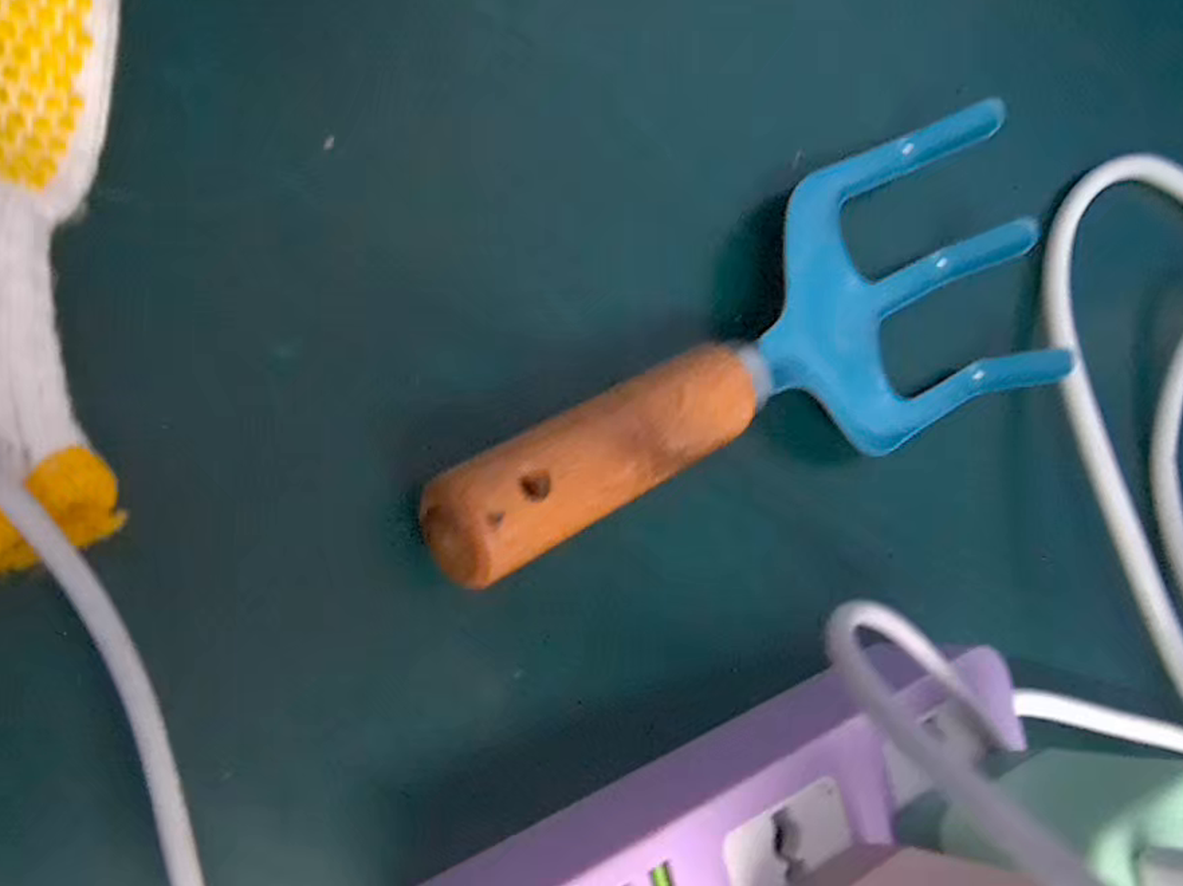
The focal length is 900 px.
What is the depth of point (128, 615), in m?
0.160
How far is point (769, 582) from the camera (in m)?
0.226
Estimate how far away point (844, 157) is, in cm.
24.6
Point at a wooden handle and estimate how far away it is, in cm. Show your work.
Location: (580, 467)
Edge pixels: (564, 414), (618, 509)
Apparent size = sqrt((618 - 564)^2 + (509 - 414)^2) = 109 px
Real size: about 2.1 cm
Distance = focal length * real size / apparent size = 900 * 2.1 / 109 = 17.3 cm
